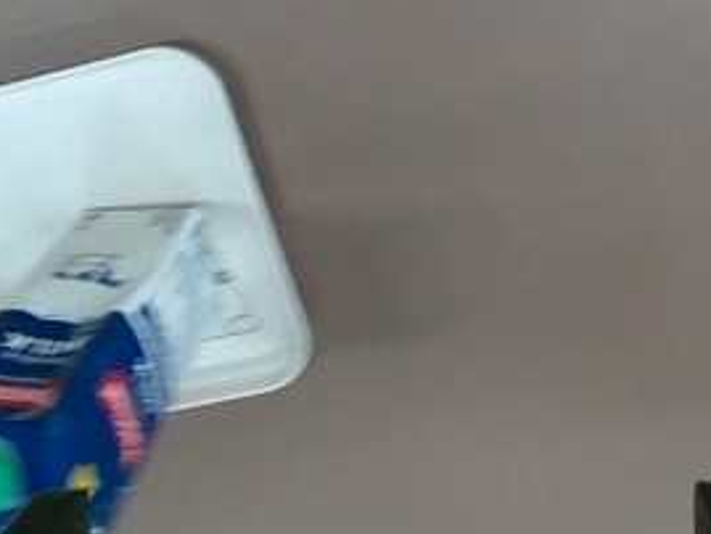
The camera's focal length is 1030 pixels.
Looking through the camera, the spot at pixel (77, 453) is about 0.447m away.
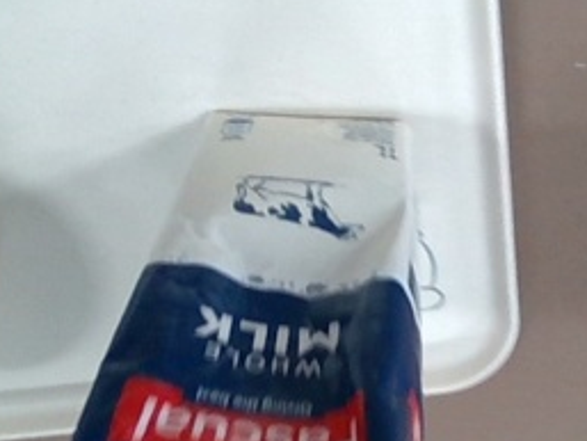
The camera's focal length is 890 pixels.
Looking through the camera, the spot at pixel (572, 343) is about 0.376m away.
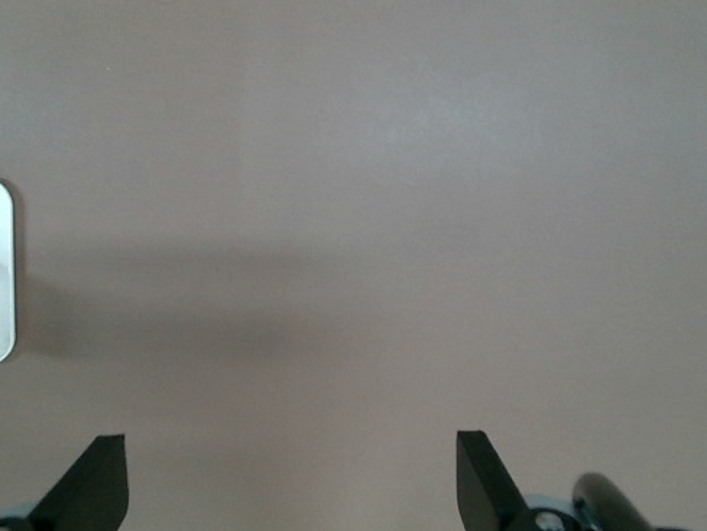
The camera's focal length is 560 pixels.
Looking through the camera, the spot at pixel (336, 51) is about 0.597m away.
